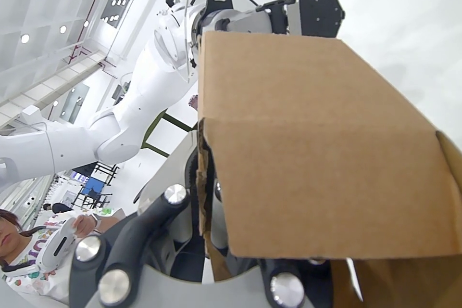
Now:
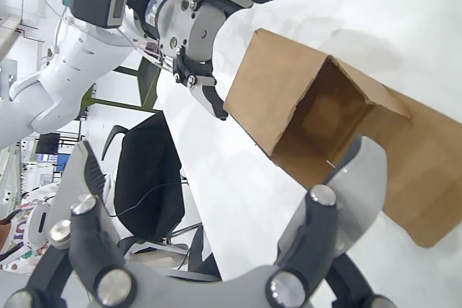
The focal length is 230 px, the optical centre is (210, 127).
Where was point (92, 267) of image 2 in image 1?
on the gripper
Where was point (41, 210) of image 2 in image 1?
[63, 234]
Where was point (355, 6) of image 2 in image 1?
hidden
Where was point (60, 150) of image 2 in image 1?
[93, 174]
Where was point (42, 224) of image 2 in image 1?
[59, 248]
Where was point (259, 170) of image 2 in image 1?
hidden
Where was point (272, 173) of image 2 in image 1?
hidden
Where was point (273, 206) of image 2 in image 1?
out of view
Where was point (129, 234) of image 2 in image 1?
hidden
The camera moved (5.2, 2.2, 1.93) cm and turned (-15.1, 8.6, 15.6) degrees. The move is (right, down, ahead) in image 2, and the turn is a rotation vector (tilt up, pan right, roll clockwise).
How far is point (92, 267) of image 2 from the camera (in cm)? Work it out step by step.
Match in image 1: it moves with the camera, so can't triangulate
Estimated depth ≈ 6.2 cm
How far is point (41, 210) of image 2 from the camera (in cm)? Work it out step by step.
Match in image 1: (63, 234)
Lens distortion: too large to triangulate
Estimated depth ≈ 81.3 cm
